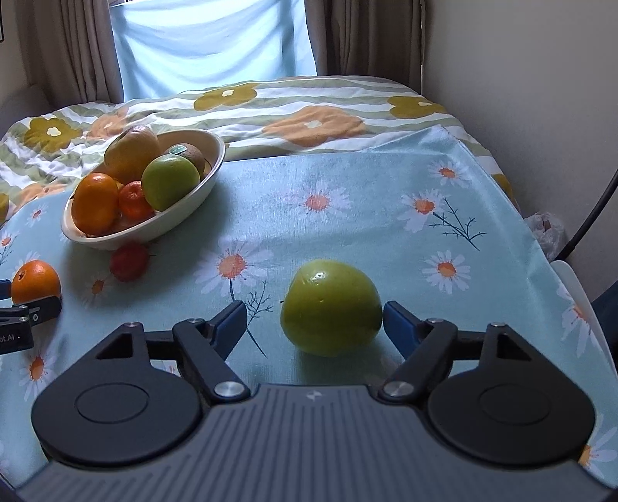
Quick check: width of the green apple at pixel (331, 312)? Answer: ~4.6 centimeters.
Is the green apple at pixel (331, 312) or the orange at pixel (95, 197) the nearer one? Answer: The green apple.
